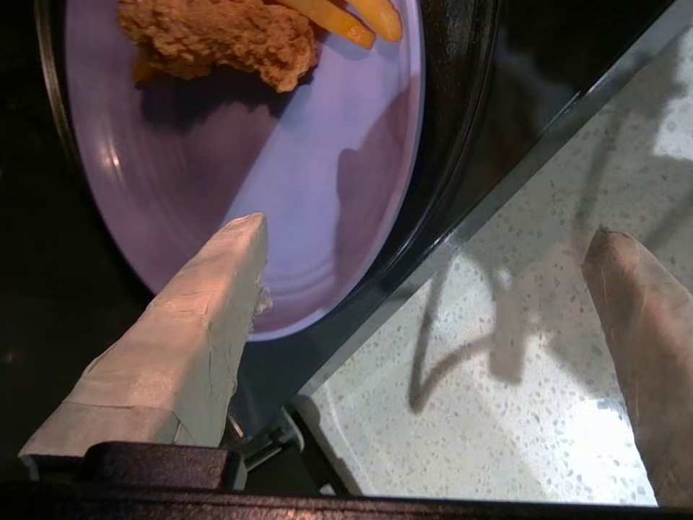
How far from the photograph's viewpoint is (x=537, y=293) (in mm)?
203

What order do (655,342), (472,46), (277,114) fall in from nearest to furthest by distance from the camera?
(655,342), (472,46), (277,114)

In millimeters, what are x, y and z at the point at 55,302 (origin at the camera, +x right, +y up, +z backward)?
(-171, -25, -286)

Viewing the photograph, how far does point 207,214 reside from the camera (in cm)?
22.3

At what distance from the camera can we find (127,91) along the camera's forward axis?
0.228 metres

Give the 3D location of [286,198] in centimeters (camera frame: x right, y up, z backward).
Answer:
(-2.4, 2.6, -19.4)

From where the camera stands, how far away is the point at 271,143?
19.4 cm

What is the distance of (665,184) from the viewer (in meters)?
0.166

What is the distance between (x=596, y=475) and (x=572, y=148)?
5.74 inches

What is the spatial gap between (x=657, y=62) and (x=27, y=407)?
0.330m

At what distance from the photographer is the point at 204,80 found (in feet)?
0.685

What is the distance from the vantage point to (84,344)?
28.2 centimetres

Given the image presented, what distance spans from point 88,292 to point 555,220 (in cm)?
27.0

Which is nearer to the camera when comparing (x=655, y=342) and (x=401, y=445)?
(x=655, y=342)

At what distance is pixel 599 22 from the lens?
0.424 feet

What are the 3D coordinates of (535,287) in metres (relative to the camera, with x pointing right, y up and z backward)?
(0.085, -0.012, -0.202)

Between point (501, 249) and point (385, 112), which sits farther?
point (501, 249)

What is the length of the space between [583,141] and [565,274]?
56 millimetres

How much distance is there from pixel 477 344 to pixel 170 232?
15.8 centimetres

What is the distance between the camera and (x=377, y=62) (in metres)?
0.153

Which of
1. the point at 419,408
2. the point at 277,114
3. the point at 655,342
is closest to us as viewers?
the point at 655,342

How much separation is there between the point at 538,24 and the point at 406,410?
0.649ft

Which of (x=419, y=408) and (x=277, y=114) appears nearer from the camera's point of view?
(x=277, y=114)
